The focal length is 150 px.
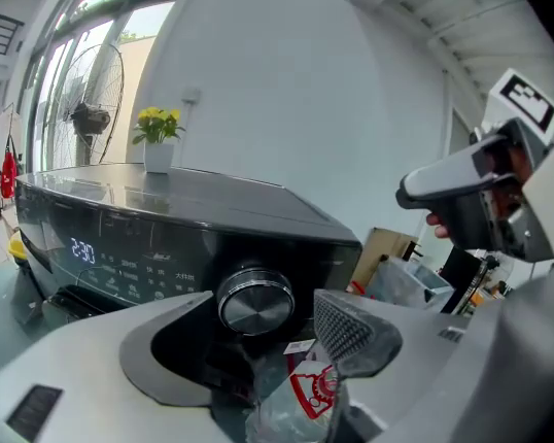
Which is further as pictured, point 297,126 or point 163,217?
point 297,126

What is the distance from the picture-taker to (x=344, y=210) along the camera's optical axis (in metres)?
0.979

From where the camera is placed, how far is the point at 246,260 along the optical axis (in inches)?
4.70

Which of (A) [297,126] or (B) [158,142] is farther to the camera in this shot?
(A) [297,126]

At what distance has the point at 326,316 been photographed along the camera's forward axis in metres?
0.099

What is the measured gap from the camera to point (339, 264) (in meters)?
0.146

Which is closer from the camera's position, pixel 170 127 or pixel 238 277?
pixel 238 277

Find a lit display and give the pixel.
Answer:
(83,253)

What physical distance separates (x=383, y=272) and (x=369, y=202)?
0.608 meters

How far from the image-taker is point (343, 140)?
0.828 meters

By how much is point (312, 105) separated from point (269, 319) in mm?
978

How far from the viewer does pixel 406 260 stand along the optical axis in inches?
45.17

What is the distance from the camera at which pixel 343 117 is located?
781 millimetres

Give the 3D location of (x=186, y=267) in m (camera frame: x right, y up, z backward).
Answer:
(-0.071, -0.037, -0.109)

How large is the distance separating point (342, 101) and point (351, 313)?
1.066 metres

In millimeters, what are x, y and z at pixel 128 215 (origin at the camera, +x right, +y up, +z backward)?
(-114, 4, -89)

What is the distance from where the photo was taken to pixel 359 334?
6.8 centimetres

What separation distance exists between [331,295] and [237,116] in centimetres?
89.3
